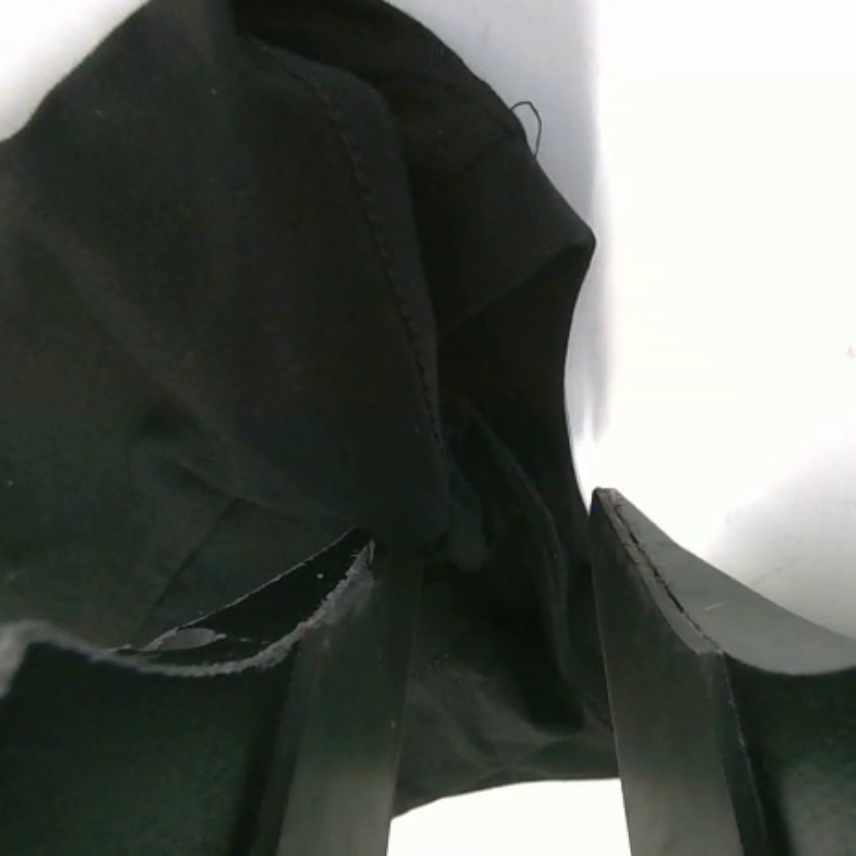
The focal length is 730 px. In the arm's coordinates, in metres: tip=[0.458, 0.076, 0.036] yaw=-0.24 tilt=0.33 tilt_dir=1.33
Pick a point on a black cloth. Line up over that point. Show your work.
Black cloth: at (241, 311)
Going straight down, the gripper lands at: (505, 499)
Gap right in the image ≈ -0.043 m
Gap up in the image ≈ 0.046 m
Image right, in the arm's axes = (cos(yaw), sin(yaw)) = (cos(-0.24), sin(-0.24)) = (0.971, -0.238)
Image up, in the arm's axes = (-sin(yaw), cos(yaw)) = (0.238, 0.971)
Move = gap right × image right + gap up × image up = -0.043 × (0.971, -0.238) + 0.046 × (0.238, 0.971) = (-0.031, 0.055) m
Target = tip + move = (0.458, 0.076) + (-0.031, 0.055) = (0.427, 0.131) m
Length of the move = √((-0.031)² + 0.055²) = 0.063 m
Lined up to begin with (within 0.02 m)? 0.063 ≥ 0.02, so no
